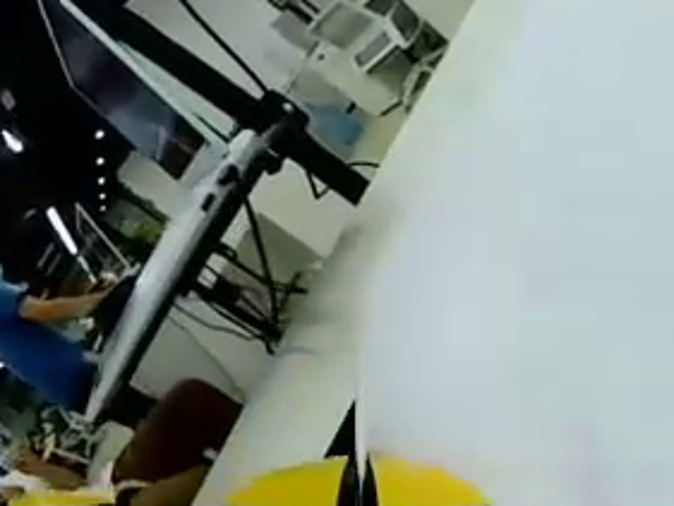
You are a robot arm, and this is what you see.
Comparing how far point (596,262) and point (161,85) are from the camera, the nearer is point (596,262).
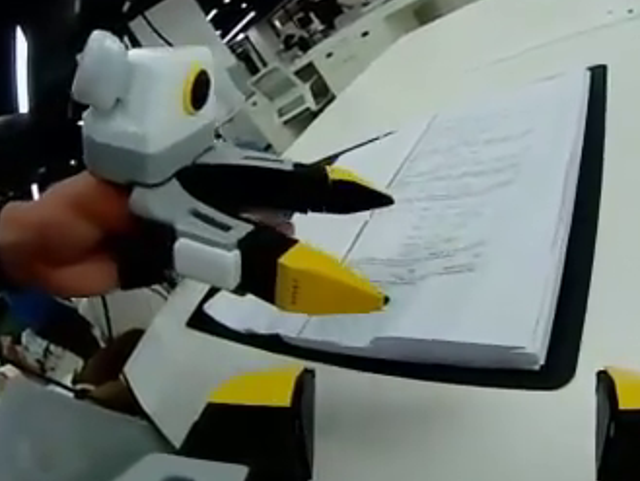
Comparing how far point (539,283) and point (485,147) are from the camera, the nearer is point (539,283).
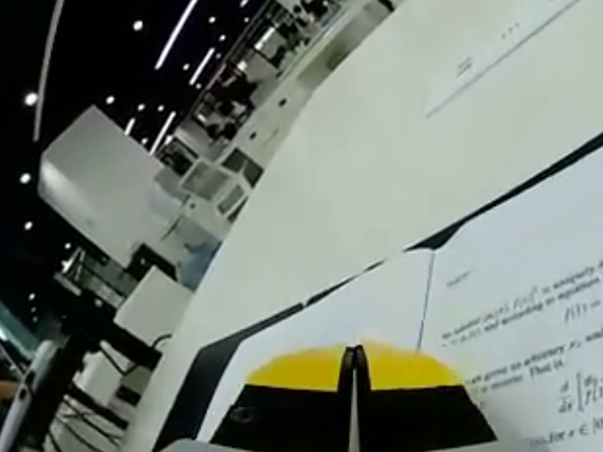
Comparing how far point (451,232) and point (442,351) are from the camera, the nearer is point (442,351).
